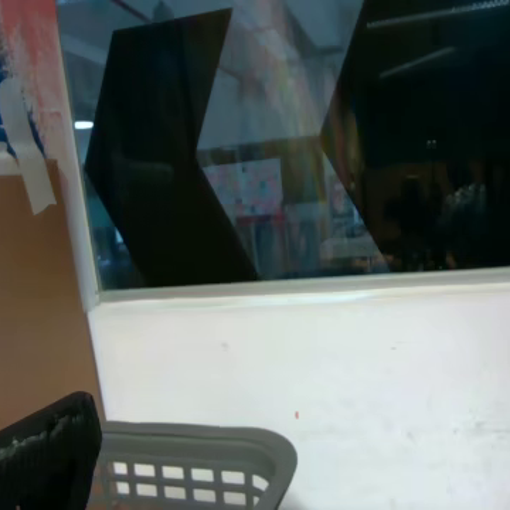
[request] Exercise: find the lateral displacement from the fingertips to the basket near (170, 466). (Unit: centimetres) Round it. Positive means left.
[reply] +15
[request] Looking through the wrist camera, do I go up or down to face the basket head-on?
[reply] down
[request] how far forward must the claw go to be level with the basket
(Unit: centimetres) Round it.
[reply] 26
